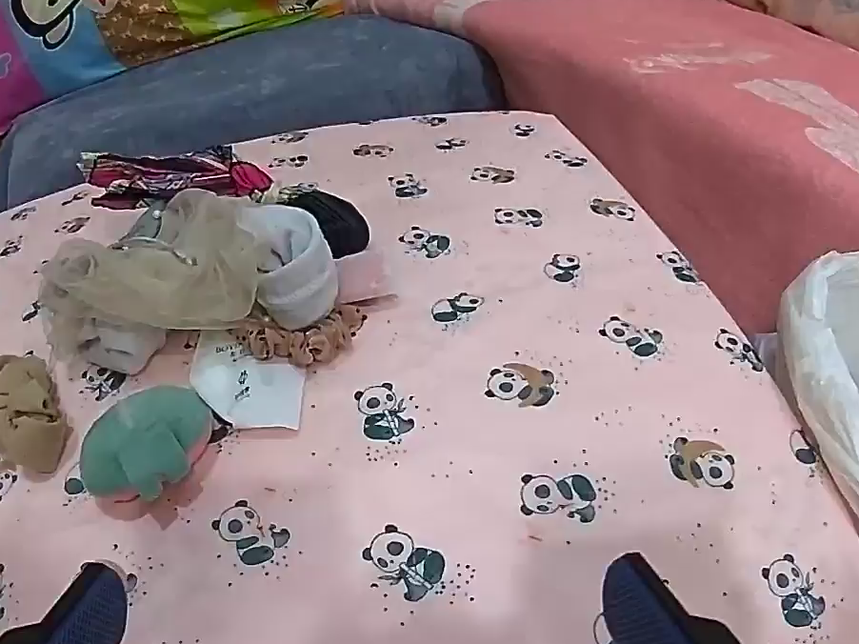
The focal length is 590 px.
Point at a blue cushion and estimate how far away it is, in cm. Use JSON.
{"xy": [254, 87], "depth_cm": 72.3}
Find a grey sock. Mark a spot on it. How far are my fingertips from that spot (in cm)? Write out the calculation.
Where the fingertips would meet: at (359, 543), depth ≈ 13.1 cm
Grey sock: at (302, 268), depth ≈ 29.5 cm
Ahead = object depth - fingertip depth = 29.5 - 13.1 = 16.4 cm
Right of the fingertips ≈ -2.9 cm
Down from the fingertips ≈ -9.7 cm
Total distance = √(ahead² + right² + down²) = √(16.4² + (-2.9)² + (-9.7)²) = 19.3 cm
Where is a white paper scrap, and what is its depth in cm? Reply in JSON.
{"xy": [249, 387], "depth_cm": 30.1}
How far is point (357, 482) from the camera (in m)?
0.27
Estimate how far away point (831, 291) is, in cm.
29.7
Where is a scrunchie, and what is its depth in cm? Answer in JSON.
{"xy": [302, 339], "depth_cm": 30.7}
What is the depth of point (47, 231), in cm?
50.1
